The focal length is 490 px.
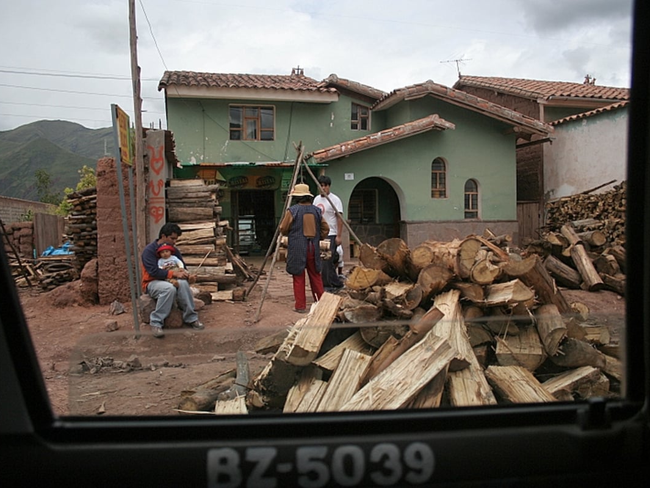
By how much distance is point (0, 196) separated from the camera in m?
1.32

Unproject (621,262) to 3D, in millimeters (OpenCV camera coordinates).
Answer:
(5507, 340, 9105)

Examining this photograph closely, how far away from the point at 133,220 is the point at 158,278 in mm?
900

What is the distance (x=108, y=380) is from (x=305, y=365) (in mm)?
1259

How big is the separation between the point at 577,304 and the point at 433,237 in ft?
34.3

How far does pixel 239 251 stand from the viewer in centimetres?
1842

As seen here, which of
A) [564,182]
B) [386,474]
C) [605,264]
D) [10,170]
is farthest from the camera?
[564,182]

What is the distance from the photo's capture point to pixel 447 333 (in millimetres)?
3213

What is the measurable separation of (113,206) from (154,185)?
0.71 meters

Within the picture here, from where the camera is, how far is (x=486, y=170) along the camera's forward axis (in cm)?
1660

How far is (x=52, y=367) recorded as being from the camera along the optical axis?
3.52 metres

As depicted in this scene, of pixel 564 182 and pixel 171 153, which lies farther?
pixel 564 182

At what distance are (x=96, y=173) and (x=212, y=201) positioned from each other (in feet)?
6.83

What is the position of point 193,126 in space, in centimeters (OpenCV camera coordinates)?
(-442, -397, 1661)

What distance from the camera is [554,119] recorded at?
17.3 m

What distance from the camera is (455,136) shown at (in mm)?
16200

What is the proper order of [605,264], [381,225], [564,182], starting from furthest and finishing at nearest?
[381,225]
[564,182]
[605,264]

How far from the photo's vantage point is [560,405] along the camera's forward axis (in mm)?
1270

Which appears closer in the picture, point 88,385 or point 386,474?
point 386,474

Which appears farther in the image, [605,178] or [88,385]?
[605,178]

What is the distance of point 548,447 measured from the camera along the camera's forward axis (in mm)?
1164

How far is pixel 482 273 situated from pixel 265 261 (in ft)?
16.8

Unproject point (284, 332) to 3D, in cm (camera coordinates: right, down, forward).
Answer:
(-30, 65, 364)
